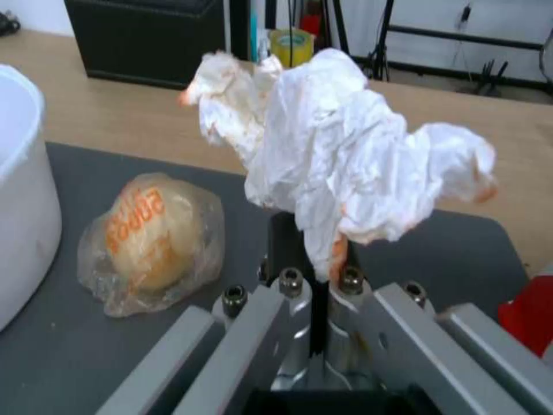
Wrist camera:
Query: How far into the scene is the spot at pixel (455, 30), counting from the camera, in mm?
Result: 2485 mm
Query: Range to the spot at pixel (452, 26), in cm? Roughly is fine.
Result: 248 cm
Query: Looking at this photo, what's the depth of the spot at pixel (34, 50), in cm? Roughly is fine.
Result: 51 cm
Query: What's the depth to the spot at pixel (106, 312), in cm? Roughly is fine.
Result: 21 cm
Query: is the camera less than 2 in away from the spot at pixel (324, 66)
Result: no
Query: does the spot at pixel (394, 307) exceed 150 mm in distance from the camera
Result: no
